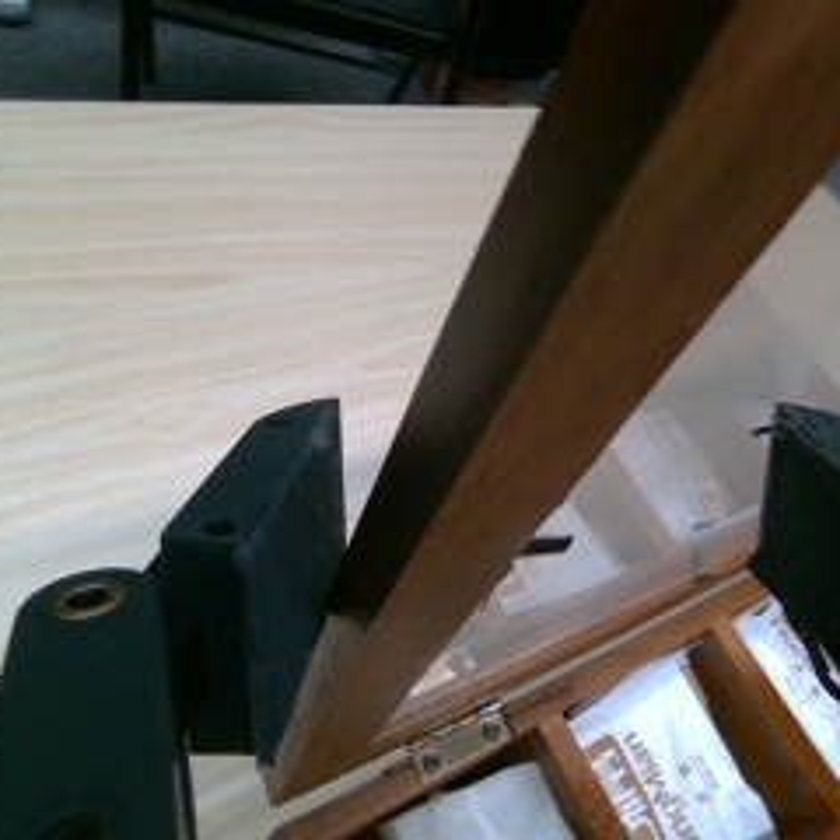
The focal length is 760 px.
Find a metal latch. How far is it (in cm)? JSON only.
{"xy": [470, 736], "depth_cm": 17.4}
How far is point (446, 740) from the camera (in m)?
0.171
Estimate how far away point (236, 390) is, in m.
0.269
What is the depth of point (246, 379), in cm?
27.3
